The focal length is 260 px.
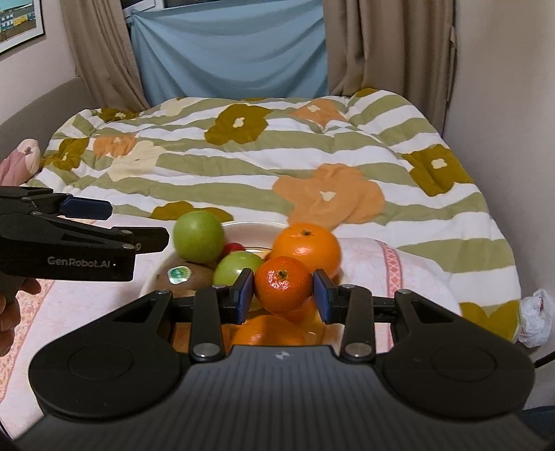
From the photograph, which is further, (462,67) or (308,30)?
(308,30)

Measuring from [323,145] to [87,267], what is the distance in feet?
2.357

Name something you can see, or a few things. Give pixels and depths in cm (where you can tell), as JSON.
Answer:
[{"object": "small red fruit", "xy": [233, 247]}, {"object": "white plastic bag", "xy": [536, 319]}, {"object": "striped flowered quilt", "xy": [243, 167], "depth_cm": 73.8}, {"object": "blue sheet", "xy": [229, 52], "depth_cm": 120.9}, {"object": "sticker", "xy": [180, 276], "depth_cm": 22.4}, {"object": "small mandarin", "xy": [283, 284], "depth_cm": 12.9}]

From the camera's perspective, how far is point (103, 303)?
0.248 meters

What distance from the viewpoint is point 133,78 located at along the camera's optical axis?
1215 mm

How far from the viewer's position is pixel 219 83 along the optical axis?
52.43 inches

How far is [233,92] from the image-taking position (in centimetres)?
136.0

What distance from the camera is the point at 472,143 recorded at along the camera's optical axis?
2.809 ft

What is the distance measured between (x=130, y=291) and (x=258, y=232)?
171 millimetres

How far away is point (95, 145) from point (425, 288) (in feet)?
4.039

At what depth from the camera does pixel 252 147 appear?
78.9 centimetres

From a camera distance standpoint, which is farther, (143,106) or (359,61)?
(143,106)

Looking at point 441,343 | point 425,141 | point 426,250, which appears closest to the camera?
point 441,343

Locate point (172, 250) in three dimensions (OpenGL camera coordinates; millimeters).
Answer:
(-119, -40, -264)

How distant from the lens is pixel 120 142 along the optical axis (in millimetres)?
925

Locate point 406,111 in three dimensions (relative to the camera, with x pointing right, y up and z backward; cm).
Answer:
(46.1, 38.1, -82.5)

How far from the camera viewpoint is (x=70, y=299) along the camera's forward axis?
0.249m

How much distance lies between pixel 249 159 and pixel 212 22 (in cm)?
98.3
